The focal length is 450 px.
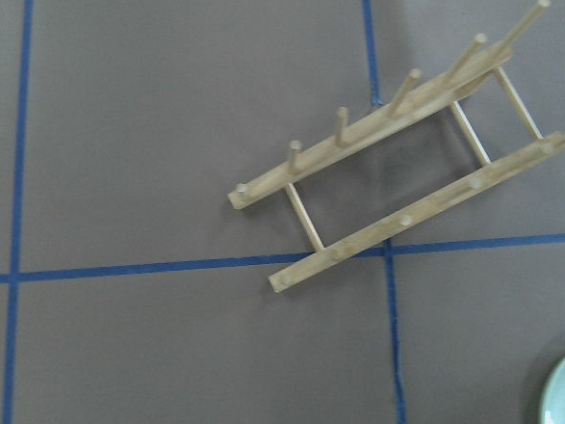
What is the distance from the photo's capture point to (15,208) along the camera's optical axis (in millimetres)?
486

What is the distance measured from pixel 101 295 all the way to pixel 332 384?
0.26m

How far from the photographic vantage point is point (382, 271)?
1.626 feet

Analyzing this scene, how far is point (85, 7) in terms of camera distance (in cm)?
52.4

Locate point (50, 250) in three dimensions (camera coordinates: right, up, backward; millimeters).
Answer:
(-248, -41, -482)

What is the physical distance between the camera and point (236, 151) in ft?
1.66

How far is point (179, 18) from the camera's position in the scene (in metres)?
0.53

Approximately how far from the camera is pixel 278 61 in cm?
53.0

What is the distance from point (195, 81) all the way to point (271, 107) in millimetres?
92

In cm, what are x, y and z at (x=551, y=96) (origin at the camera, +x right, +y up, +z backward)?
(33.0, 14.1, -54.0)

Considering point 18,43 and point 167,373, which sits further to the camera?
point 18,43

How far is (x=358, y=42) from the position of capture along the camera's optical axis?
53.6cm

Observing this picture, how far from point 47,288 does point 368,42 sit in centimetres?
45.5

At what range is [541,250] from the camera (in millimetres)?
511

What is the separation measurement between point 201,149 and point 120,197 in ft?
0.34

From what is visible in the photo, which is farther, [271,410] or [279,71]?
[279,71]

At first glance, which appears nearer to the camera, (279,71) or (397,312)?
(397,312)

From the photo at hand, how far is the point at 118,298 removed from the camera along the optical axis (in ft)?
1.57

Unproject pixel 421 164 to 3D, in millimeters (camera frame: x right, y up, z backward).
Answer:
(160, 55, -511)

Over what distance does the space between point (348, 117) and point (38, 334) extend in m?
0.41

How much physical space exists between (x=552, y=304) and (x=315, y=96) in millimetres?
363
